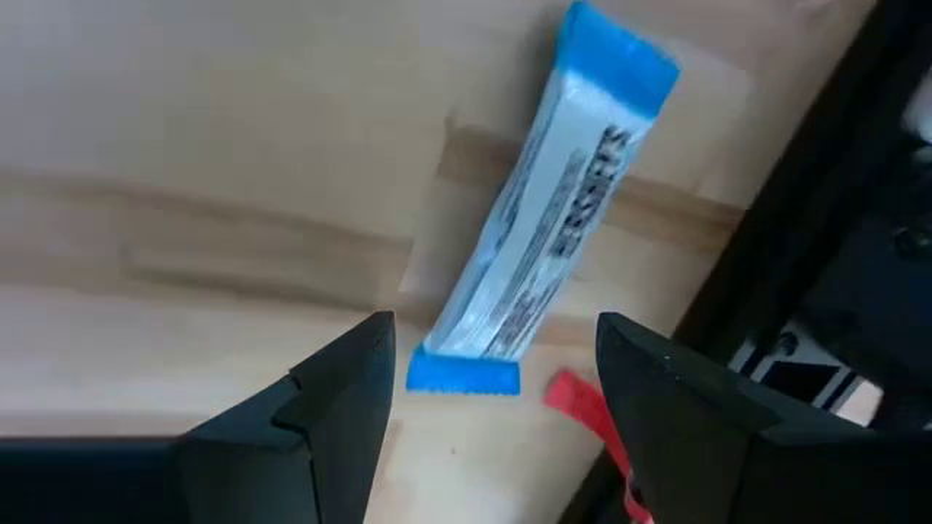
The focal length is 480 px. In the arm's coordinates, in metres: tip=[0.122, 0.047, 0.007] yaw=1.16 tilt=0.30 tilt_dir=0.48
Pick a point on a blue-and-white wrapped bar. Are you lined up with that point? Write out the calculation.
Blue-and-white wrapped bar: pixel (542, 219)
Where the gripper would land: (498, 317)
Offset right in the image ≈ 0.009 m
Offset up in the image ≈ 0.026 m
Image right, in the arm's axes = (cos(yaw), sin(yaw)) = (cos(1.16), sin(1.16)) = (0.399, 0.917)
Image up, in the arm's axes = (-sin(yaw), cos(yaw)) = (-0.917, 0.399)
Move = offset right * image right + offset up * image up = 0.009 * (0.399, 0.917) + 0.026 * (-0.917, 0.399) = (-0.020, 0.019) m
New position = tip + move = (0.122, 0.047) + (-0.020, 0.019) = (0.102, 0.066) m
Distance to move = sqrt((-0.020)^2 + 0.019^2) = 0.028 m
Lined up (within 0.02 m)? 0.028 >= 0.02, so no
